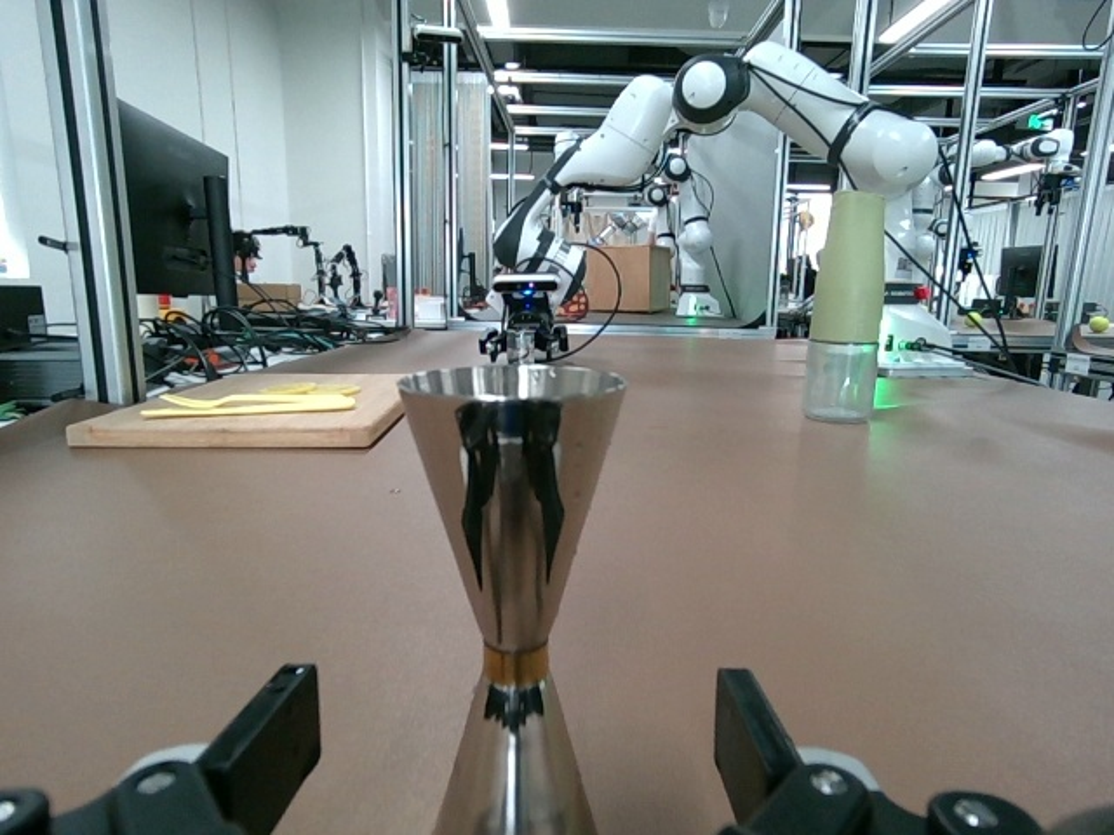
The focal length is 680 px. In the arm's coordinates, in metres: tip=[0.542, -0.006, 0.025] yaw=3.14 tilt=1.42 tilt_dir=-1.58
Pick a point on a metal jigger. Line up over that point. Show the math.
Metal jigger: at (512, 439)
Going straight down, the gripper lands at: (522, 818)
Error right in the image: about 0.001 m
Error up in the image: about -0.028 m, after correcting for the viewing angle (in raw pixels, the point is above the landing spot)
Image right, in the arm's axes = (cos(yaw), sin(yaw)) = (cos(3.14), sin(3.14)) = (-1.000, 0.002)
Image up, in the arm's axes = (-sin(yaw), cos(yaw)) = (-0.002, -1.000)
Move = error right * image right + error up * image up = 0.001 * (-1.000, 0.002) + (-0.028) * (-0.002, -1.000) = (-0.001, 0.028) m
Goal = tip + move = (0.542, -0.006) + (-0.001, 0.028) = (0.541, 0.022) m
Length of the move = sqrt((-0.001)^2 + 0.028^2) = 0.028 m
Lined up to begin with (within 0.02 m)? 0.028 >= 0.02, so no
